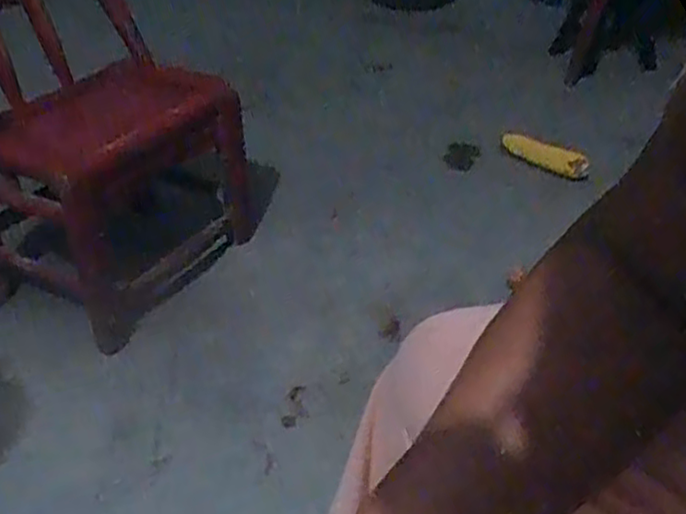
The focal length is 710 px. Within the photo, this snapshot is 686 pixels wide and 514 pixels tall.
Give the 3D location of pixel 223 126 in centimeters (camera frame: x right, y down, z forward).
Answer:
(-19.2, -20.9, 113.3)

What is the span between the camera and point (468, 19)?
4.776 ft

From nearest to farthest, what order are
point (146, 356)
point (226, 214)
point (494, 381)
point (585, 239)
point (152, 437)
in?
point (494, 381)
point (585, 239)
point (152, 437)
point (146, 356)
point (226, 214)

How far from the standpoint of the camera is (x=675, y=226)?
0.35 meters

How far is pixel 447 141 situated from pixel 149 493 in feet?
2.89

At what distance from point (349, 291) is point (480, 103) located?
1.737 feet

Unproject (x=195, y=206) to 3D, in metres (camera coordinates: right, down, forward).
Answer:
(-0.244, -0.083, 1.172)

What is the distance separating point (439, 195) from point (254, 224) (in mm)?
379

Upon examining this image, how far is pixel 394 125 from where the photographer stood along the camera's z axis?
1.37 m

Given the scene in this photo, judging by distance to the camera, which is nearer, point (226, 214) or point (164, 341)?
point (164, 341)

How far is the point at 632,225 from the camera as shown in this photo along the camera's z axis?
1.147 feet

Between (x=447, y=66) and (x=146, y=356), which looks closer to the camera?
(x=146, y=356)

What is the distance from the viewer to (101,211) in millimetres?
1033

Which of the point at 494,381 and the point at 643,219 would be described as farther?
the point at 643,219

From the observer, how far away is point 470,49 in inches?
57.63

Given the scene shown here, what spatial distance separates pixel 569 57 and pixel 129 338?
1.44 metres

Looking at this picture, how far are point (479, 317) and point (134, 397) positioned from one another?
823 millimetres

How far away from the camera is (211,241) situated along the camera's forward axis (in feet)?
4.17

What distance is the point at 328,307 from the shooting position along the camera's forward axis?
119.7 centimetres

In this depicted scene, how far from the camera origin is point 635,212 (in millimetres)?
350

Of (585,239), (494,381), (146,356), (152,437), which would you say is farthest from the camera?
(146,356)

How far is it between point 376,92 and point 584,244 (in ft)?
3.30

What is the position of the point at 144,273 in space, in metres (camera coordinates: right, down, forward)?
(-0.338, 0.027, 1.202)
